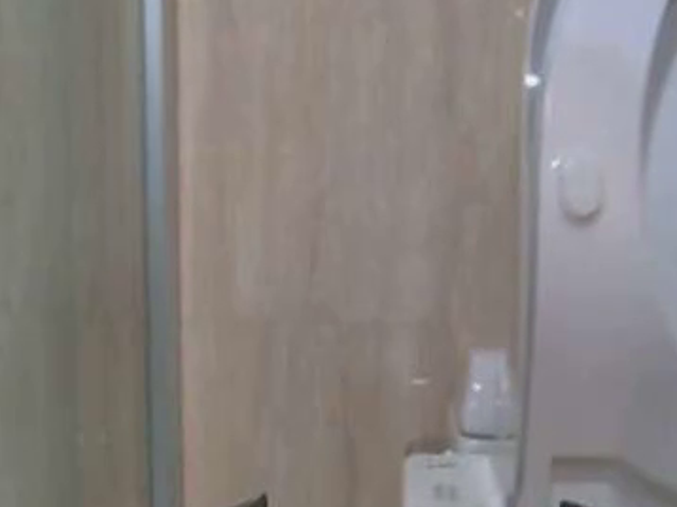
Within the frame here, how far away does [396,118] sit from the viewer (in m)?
0.807

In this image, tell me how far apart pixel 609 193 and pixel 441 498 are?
230mm

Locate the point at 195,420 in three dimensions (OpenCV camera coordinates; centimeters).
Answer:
(-19.2, 17.2, 83.3)

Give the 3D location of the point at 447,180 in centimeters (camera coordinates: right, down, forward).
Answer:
(14.4, -7.0, 80.1)

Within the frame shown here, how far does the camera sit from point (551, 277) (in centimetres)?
45.2

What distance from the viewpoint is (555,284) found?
45.1 centimetres

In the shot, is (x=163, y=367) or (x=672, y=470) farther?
(x=163, y=367)

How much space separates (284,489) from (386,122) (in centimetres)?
39.2

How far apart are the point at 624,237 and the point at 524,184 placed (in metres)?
0.082

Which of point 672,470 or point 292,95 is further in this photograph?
point 292,95

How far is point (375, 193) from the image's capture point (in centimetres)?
81.0

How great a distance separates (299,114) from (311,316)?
0.200 metres

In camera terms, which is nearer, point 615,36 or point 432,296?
point 615,36

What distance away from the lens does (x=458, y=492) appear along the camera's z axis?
19.79 inches

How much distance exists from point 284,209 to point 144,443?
29.4 cm

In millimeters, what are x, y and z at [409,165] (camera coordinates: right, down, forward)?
(95, -85, 805)

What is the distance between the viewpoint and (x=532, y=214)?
461mm

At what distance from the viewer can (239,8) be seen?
830 mm

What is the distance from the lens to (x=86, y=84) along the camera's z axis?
0.790 meters

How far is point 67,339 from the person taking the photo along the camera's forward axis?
30.05 inches

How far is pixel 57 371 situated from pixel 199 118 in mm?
297
